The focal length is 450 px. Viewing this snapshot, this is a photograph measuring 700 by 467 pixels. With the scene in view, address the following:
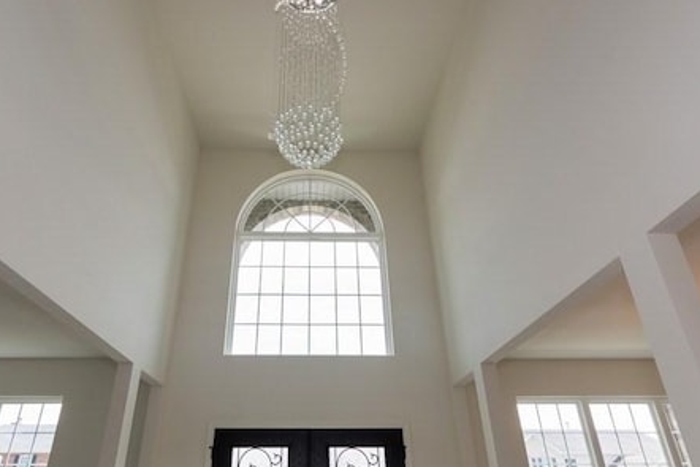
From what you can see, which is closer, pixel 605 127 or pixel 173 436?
pixel 605 127

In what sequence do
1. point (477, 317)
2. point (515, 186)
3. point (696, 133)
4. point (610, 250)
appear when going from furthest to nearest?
point (477, 317), point (515, 186), point (610, 250), point (696, 133)

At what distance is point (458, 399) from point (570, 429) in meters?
1.33

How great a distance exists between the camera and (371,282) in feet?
17.5

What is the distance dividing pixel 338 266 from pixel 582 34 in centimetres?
347

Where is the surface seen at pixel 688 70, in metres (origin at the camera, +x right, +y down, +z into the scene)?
(1.31, -0.63, 1.91)

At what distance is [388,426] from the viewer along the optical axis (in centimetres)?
434

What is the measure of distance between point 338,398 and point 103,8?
12.7 ft

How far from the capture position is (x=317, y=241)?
5.62m

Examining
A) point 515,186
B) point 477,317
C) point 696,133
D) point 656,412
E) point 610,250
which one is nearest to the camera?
point 696,133

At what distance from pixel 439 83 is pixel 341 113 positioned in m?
1.14

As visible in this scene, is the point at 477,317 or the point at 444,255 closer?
the point at 477,317

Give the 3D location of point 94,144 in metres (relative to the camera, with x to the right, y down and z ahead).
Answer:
(-1.76, -0.60, 2.97)

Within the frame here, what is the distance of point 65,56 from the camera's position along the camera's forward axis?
2.64m

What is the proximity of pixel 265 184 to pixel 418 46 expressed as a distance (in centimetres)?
236

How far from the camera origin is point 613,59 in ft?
7.79

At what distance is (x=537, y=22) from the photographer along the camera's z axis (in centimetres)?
319

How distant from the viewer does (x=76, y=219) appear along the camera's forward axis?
2.74 meters

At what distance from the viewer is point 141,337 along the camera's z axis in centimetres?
374

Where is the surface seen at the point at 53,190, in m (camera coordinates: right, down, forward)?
(-1.72, -0.25, 2.47)

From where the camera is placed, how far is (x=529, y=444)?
4681mm

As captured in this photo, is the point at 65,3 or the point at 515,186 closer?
the point at 65,3

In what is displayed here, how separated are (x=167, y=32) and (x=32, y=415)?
162 inches
